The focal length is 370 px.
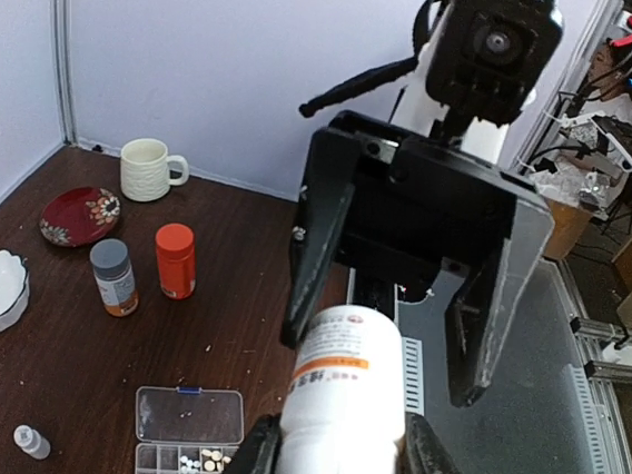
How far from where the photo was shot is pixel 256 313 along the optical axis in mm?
547

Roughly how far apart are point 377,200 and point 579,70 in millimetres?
636

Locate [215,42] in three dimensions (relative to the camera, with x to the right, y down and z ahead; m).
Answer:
(-0.194, -0.365, 0.628)

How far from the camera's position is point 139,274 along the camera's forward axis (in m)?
0.545

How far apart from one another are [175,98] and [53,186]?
313 millimetres

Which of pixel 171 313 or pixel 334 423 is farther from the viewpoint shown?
pixel 171 313

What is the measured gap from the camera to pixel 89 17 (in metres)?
0.606

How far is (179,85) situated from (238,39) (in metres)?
0.162

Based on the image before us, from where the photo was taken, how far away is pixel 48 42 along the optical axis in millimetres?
599

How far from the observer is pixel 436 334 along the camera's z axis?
58.2cm

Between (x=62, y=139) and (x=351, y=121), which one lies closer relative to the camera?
(x=351, y=121)

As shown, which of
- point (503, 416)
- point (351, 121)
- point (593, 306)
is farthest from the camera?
point (593, 306)

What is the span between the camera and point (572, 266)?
2.204m

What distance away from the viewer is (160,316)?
1.647 feet

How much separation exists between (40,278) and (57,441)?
26.6cm

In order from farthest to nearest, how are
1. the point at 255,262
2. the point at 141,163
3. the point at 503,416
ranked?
the point at 141,163, the point at 255,262, the point at 503,416

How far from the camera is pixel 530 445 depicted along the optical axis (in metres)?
0.450

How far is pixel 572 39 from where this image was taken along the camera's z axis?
19.75 inches

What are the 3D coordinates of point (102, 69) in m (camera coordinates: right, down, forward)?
(-0.475, -0.368, 0.683)

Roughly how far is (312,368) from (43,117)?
906mm

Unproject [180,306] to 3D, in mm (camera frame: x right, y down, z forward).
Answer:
(-200, 102, 523)

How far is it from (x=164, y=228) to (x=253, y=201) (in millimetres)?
270

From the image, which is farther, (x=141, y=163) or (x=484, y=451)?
(x=141, y=163)
